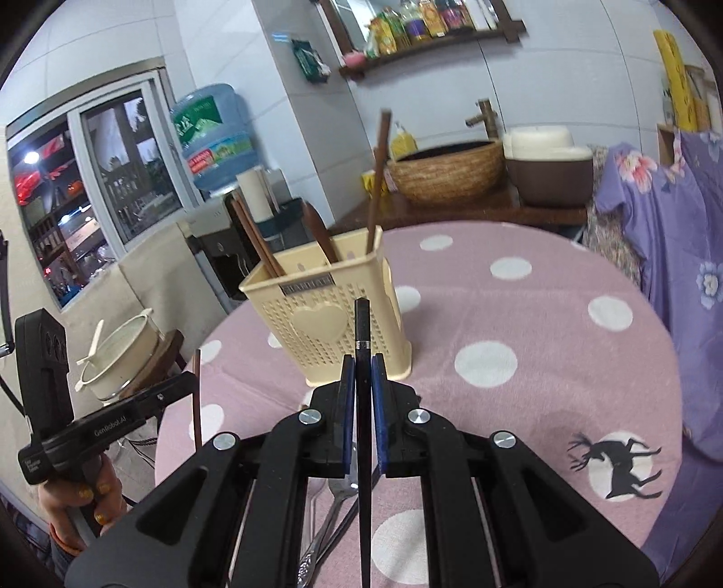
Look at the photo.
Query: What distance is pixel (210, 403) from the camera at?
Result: approx. 0.355m
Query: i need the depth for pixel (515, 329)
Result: approx. 0.298m
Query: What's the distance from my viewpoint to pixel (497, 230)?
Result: approx. 0.520m
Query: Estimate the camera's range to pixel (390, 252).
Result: approx. 0.588m
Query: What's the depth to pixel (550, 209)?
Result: approx. 0.529m
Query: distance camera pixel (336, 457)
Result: approx. 0.062m
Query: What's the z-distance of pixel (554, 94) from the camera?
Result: approx. 0.619m
